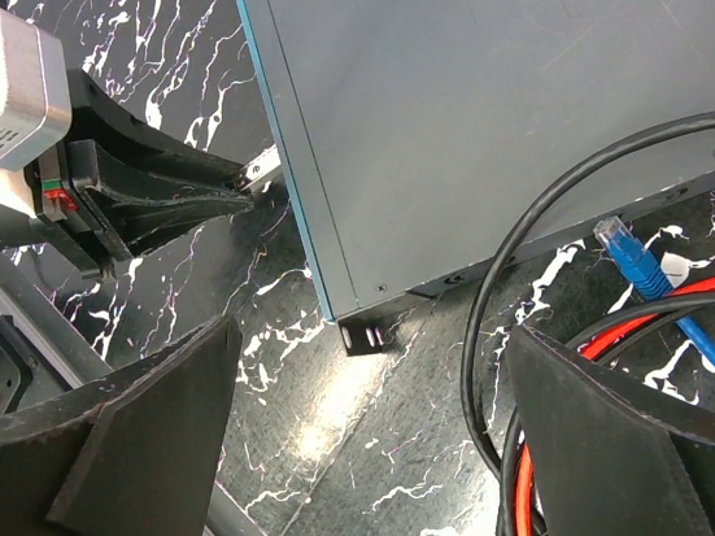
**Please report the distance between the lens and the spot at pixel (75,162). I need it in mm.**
That's 220 mm.

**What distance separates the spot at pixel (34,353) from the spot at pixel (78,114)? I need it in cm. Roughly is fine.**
Approximately 27 cm.

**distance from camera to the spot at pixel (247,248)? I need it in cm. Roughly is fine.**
34 cm, roughly.

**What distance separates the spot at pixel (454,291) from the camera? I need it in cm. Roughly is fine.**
28 cm from the camera.

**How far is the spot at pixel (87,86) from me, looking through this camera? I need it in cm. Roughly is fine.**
Looks like 23 cm.

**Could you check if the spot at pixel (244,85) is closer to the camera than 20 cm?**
no

